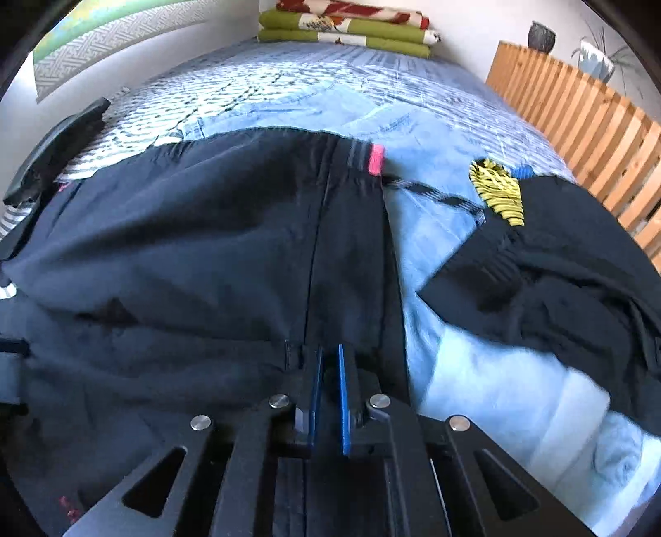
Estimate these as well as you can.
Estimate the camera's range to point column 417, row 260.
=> roughly 0.161 metres
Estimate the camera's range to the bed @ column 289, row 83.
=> roughly 0.331 metres
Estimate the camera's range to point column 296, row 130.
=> roughly 0.171 metres
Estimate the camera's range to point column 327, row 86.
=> roughly 0.285 metres
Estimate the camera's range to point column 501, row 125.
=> roughly 0.342 metres
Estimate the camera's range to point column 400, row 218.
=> roughly 0.178 metres
